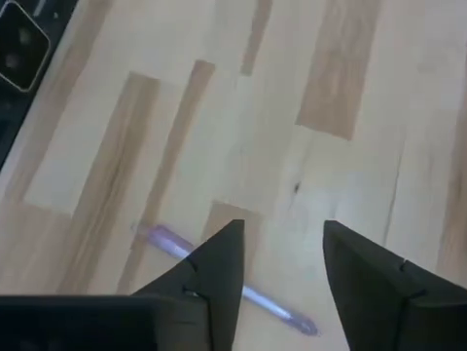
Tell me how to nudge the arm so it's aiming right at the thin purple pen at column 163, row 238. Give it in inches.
left 2.9 in, down 2.3 in
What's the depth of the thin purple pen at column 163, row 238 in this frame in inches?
8.5 in
